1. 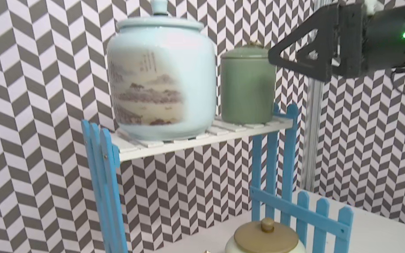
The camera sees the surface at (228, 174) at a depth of 769 millimetres.
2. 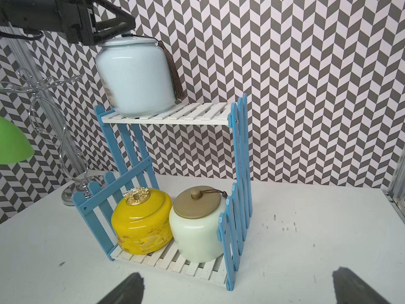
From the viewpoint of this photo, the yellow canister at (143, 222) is 396 millimetres away.
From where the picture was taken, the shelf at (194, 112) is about 362 millimetres away.
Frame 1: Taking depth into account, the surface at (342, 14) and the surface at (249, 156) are 509 millimetres apart.
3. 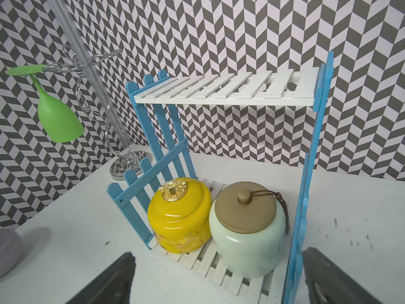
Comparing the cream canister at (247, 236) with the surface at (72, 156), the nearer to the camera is the cream canister at (247, 236).
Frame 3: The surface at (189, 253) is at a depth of 333 millimetres.
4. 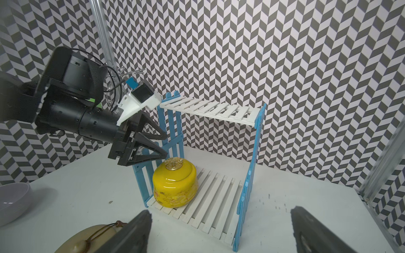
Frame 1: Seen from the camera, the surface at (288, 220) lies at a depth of 506 millimetres.
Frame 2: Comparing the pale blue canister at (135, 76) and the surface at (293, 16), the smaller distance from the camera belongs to the pale blue canister at (135, 76).
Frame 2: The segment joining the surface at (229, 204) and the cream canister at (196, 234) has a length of 95 millimetres.
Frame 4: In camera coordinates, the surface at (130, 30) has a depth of 611 millimetres.
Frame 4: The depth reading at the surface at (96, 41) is 656 millimetres.
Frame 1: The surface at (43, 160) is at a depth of 503 millimetres.
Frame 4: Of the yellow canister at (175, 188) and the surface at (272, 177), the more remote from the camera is the surface at (272, 177).
